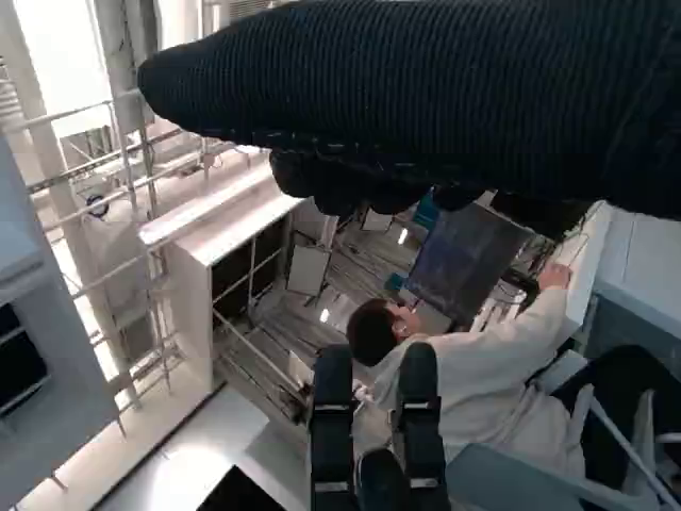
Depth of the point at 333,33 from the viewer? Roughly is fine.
6 cm

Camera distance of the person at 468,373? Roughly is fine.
86 cm

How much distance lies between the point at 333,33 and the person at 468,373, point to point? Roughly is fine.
88 cm

